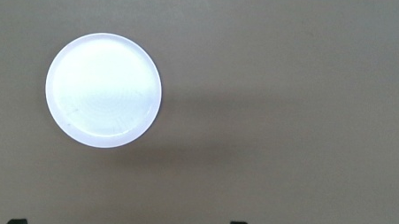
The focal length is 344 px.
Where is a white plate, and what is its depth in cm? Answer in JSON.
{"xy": [103, 90], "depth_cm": 55.1}
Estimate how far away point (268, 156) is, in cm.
57.2
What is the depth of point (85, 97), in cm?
55.4
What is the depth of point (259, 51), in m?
0.54
